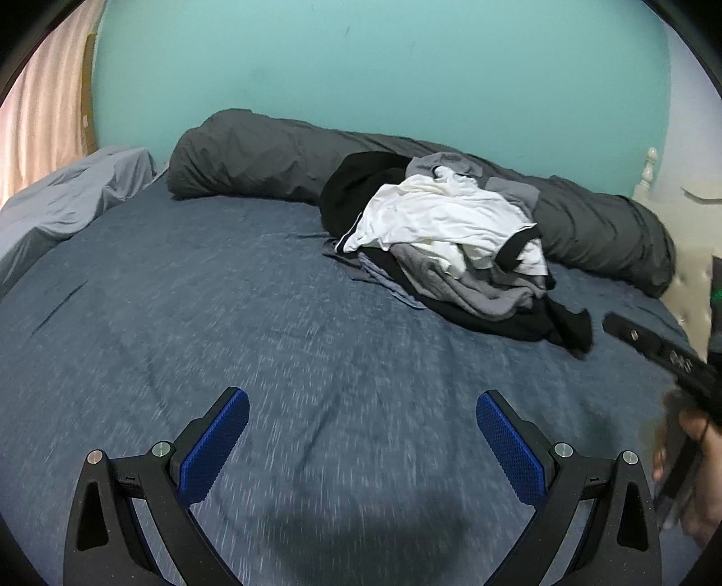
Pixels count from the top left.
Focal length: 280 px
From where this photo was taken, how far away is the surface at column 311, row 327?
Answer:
36.5 centimetres.
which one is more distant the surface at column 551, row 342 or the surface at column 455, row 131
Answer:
The surface at column 455, row 131.
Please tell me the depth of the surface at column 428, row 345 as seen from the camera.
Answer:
37.5 centimetres.
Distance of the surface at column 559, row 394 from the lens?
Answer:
32.4 centimetres.
